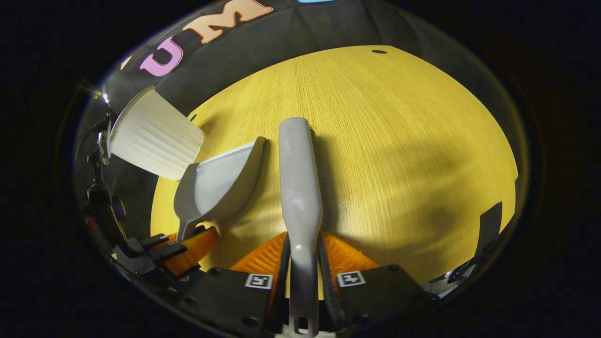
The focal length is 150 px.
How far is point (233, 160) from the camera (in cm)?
23.8
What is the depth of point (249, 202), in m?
0.195
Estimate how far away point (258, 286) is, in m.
0.060
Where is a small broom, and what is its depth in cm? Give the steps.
Pixel: (299, 188)
Endpoints: (286, 228), (320, 226)
Apparent size = sqrt((320 - 286)**2 + (228 - 226)**2) = 34 px
Real size ~ 2.7 cm
Depth = focal length * real size / apparent size = 150 * 2.7 / 34 = 11.9 cm
